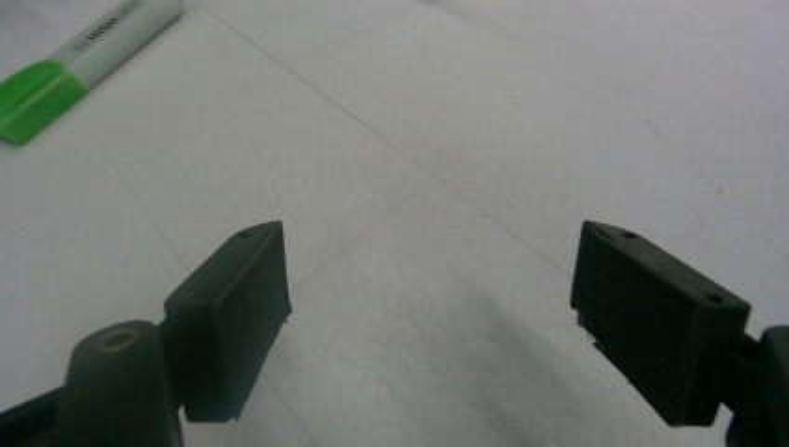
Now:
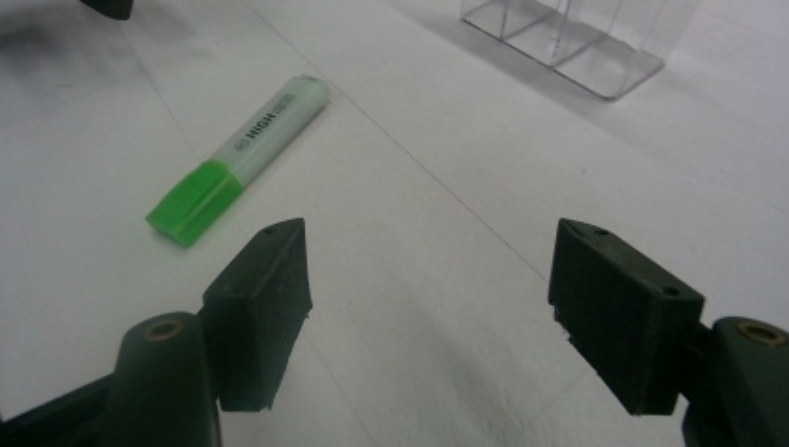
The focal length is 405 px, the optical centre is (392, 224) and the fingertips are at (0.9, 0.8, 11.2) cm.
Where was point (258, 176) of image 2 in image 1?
[106, 79]
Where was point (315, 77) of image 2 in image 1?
out of view
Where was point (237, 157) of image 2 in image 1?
[73, 56]
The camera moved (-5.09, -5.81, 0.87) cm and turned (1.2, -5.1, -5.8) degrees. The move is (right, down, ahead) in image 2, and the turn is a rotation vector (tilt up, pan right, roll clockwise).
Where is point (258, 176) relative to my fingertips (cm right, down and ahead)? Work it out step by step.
Same point in image 1: (106, 79)
Lens distortion: small
With the camera's turn undone = (106, 79) rotated by (-1.2, 5.1, 5.8) degrees = (173, 71)
Disparity in y = 71 - 176 = -105 px
Pixels from centre = 71 - 224 = -153 px
Depth = (focal length * move down - pixels from centre * move ahead) / disparity = (405 * (-5.81) - (-153) * 0.87) / (-105) = (-2353.05 - (-133.11)) / (-105) = -2219.94 / (-105) = 21.1 cm
Right of the camera = (x - centre x) * depth / focal length = (258 - 392) * 21.1 / 405 = -7.0 cm
Down from the camera = (y - centre y) * depth / focal length = (176 - 224) * 21.1 / 405 = -2.5 cm
Offset = (right, down, depth) - fingertips = (-7.0, -2.5, 21.1) - (0.9, 0.8, 11.2) = (-7.9, -3.3, 9.9) cm
Is that point where the fingertips would close? no
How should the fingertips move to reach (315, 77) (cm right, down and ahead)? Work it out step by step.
Same point in image 1: out of view, so can't triangulate
Depth ~ 23.6 cm
Right of the camera = (x - centre x) * depth / focal length = (315 - 392) * 23.6 / 405 = -4.5 cm
Down from the camera = (y - centre y) * depth / focal length = (77 - 224) * 23.6 / 405 = -8.6 cm
Offset = (right, down, depth) - fingertips = (-4.5, -8.6, 23.6) - (0.9, 0.8, 11.2) = (-5.4, -9.4, 12.4) cm
Is that point where the fingertips would close? no
